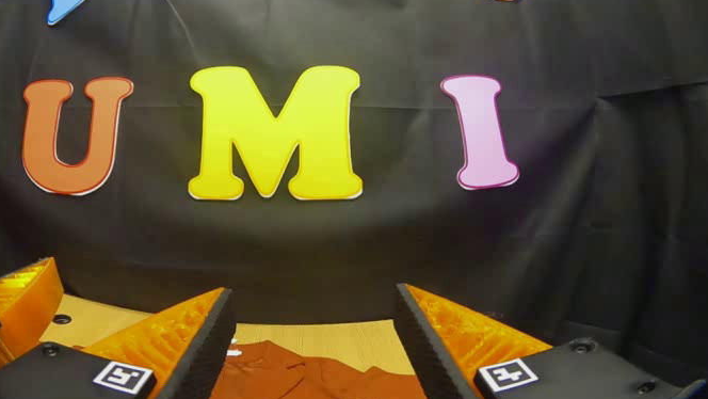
[request] How far does pixel (352, 166) lie from the point of view of this shot? Tell me briefly.
[reply] Roughly 27.7 in.
[request] Find the distance between pixel (315, 10) and the camera. Tell me briefly.
[reply] I'd say 26.0 in.
[request] Estimate how far from the lens pixel (189, 272) is. Tell me briefly.
[reply] It's 26.6 in away.
[request] Work out how far pixel (422, 153) is from the camera's viewpoint. Tell me briefly.
[reply] About 29.0 in from the camera.
[request] distance from camera to pixel (182, 216)? Tell me briefly.
[reply] Its depth is about 25.4 in.
[request] Given 45 in, is pixel (371, 0) nearer the camera than that? Yes or no?
[reply] yes
[request] I'd like the distance from the camera to pixel (36, 82). Tell me briefly.
[reply] Its depth is about 19.7 in.
